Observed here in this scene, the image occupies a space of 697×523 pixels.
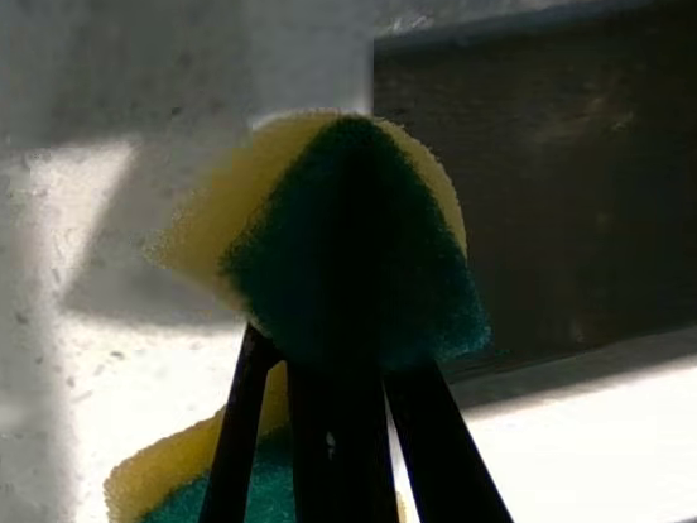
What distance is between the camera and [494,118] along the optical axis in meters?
0.375

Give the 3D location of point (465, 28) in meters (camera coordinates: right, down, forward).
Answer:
(0.054, -0.110, 0.412)

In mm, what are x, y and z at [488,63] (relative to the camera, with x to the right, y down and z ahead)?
(64, -92, 407)

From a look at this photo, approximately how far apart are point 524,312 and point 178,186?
0.159 metres

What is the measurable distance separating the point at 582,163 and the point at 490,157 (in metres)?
0.036

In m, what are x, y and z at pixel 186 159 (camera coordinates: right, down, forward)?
(-0.031, -0.019, 0.158)

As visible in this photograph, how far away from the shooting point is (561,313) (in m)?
0.287

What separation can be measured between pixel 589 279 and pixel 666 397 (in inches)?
1.87

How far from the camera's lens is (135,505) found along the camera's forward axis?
5.28 inches

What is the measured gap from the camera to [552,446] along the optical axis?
0.892 feet

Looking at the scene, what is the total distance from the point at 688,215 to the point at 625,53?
118 millimetres

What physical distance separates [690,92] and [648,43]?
4.4 centimetres

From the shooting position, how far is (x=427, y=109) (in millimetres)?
380

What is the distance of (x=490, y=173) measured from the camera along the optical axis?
0.344 meters

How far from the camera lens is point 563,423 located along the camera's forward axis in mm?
267

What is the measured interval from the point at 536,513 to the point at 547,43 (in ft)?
0.759

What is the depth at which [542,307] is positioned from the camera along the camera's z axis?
0.289m

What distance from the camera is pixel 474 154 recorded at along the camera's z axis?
35.5 centimetres
